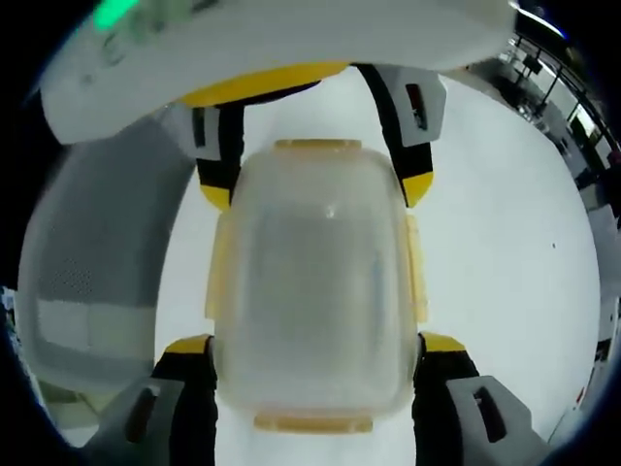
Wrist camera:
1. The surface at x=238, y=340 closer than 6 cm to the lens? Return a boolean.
False
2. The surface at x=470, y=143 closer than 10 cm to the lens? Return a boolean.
False
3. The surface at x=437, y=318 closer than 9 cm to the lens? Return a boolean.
False
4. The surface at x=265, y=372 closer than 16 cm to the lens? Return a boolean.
True
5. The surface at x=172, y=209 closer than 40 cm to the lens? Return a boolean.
True
